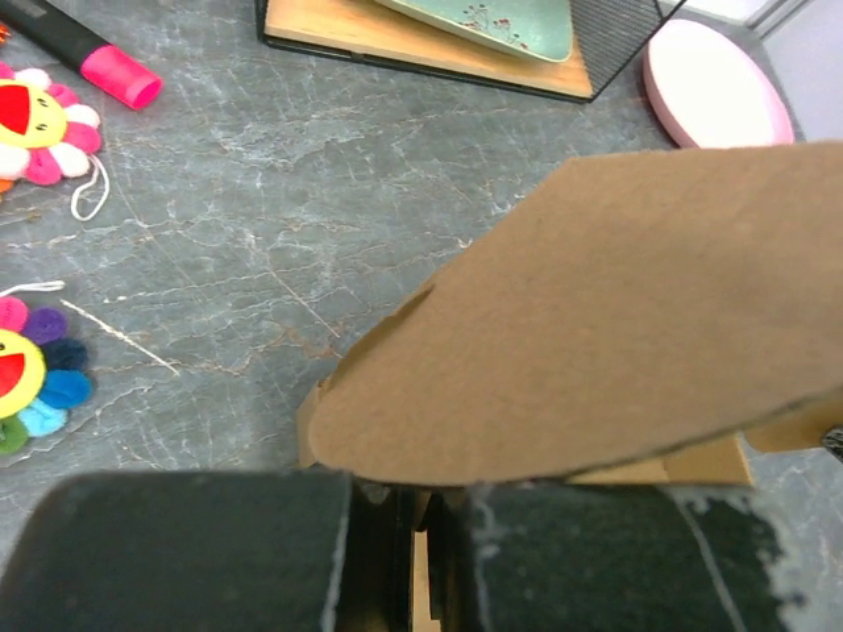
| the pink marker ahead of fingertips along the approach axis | 8.8 inches |
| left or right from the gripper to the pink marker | left |
